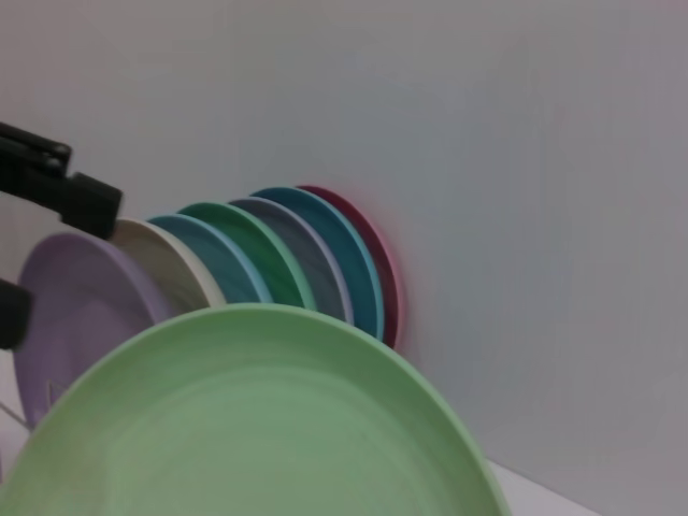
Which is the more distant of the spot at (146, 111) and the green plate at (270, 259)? spot at (146, 111)
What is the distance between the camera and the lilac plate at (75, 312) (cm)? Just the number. 44.1
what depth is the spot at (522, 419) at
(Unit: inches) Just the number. 19.1
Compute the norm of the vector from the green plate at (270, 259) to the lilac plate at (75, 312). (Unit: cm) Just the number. 13.7
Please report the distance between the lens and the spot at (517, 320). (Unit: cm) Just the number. 46.4
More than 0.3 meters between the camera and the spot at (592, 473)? yes
